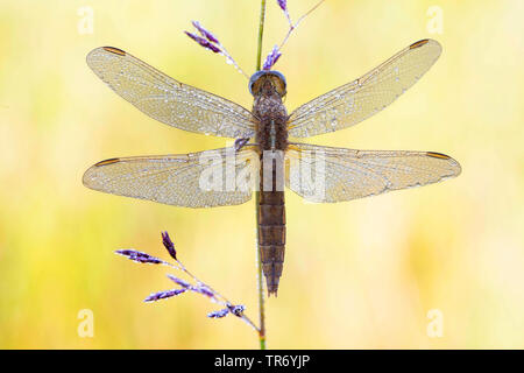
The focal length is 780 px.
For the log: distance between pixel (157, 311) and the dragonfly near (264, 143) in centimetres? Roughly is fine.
Best guess: 5 centimetres.
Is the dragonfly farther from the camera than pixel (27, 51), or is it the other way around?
Pixel (27, 51) is further.
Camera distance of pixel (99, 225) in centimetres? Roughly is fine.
Estimated at 16 centimetres.
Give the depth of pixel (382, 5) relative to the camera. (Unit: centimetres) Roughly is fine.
Somewhere near 18 centimetres.
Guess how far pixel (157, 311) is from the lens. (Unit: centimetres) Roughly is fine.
About 16 centimetres from the camera.
